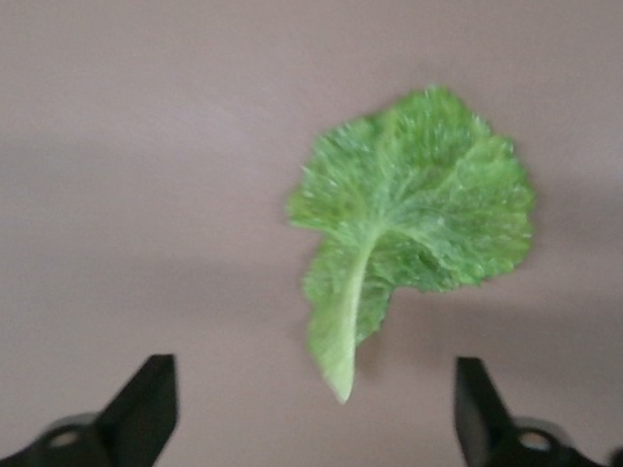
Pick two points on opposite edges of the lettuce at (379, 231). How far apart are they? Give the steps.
True size ≈ 14.0 cm
Endpoints: (304, 291), (501, 135)
Size in pixels = √((501 - 304)² + (291 - 135)²) = 251 px
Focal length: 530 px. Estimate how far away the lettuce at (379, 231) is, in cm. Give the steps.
Distance = focal length × true size / size in pixels = 530 × 14.0 / 251 = 29.6 cm
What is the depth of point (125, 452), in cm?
11.9
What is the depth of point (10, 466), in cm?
10.7
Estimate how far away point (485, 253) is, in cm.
27.1
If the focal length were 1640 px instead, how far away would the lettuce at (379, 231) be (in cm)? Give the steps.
Distance = focal length × true size / size in pixels = 1640 × 14.0 / 251 = 91.5 cm
